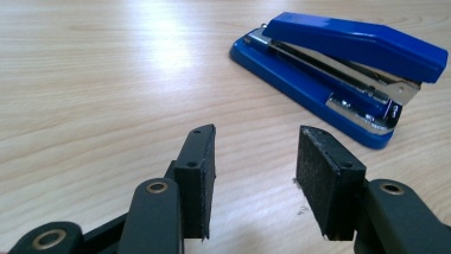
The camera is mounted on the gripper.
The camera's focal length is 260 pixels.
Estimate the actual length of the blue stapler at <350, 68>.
10.5 centimeters
